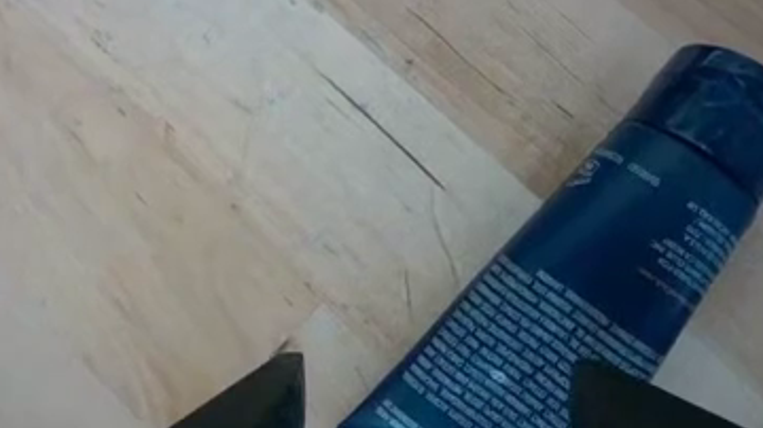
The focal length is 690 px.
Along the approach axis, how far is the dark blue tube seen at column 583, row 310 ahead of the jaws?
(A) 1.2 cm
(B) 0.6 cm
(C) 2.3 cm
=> C
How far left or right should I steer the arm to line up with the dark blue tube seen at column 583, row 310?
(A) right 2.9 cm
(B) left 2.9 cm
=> A
